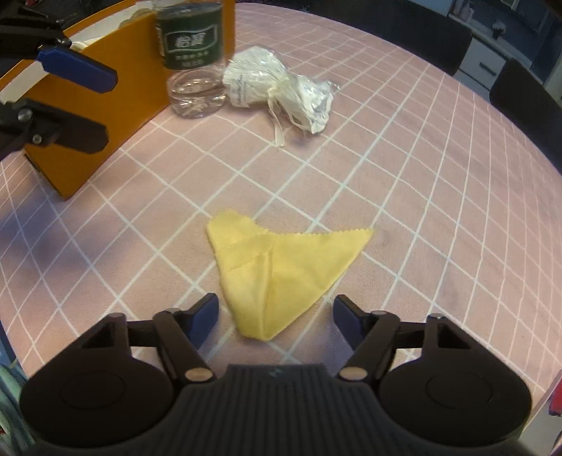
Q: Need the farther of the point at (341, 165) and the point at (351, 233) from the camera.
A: The point at (341, 165).
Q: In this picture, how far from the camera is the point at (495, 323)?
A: 0.171 metres.
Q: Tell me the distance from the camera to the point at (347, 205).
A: 0.211 metres.
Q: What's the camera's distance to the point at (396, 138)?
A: 0.259 metres.
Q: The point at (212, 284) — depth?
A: 0.178 metres.
